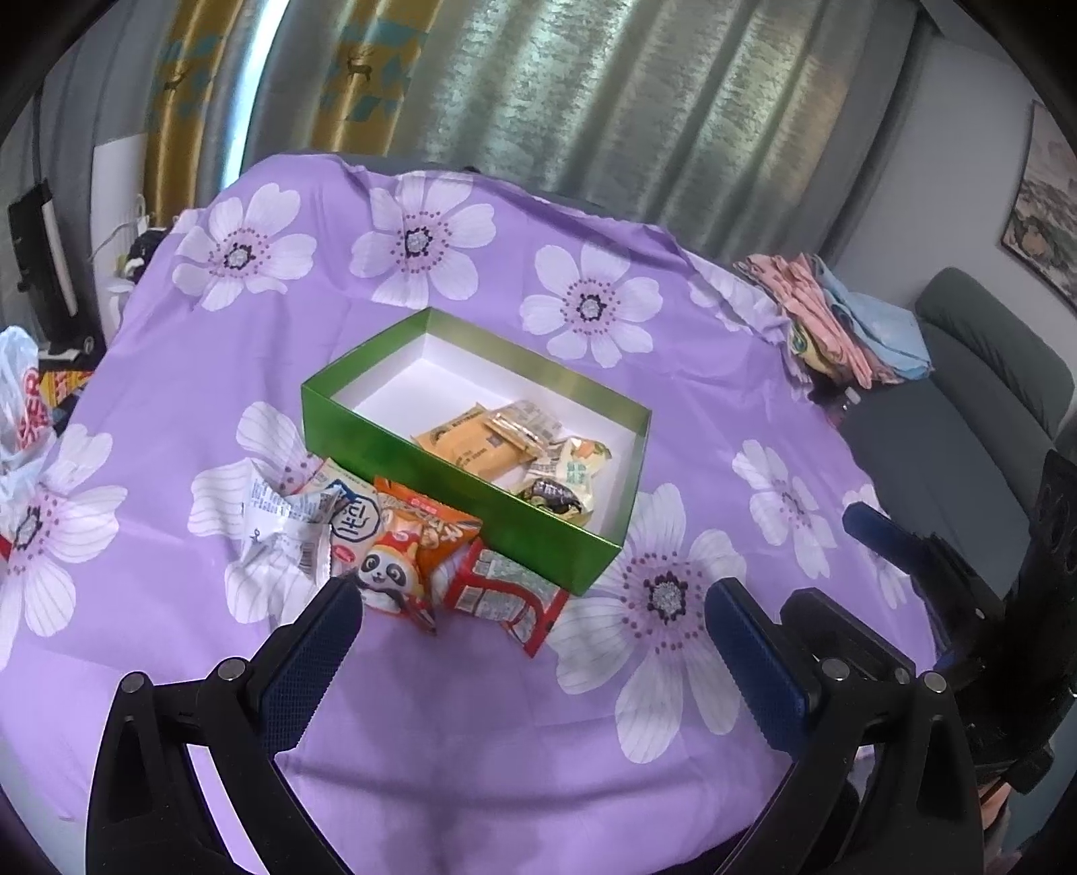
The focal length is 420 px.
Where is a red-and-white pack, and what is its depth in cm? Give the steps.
Position in the image: (491, 587)
Edges: (458, 570), (552, 626)
Size in the image = sqrt((552 - 458)^2 + (626 - 570)^2) = 109 px
True size: about 7.9 cm
Distance = focal length * true size / size in the image = 420 * 7.9 / 109 = 30.4 cm
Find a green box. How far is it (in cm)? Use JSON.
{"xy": [417, 375], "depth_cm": 44.5}
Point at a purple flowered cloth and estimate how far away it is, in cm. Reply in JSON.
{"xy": [611, 752], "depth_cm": 22.1}
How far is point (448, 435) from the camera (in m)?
0.354
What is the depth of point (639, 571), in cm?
34.9
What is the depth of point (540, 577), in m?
0.304
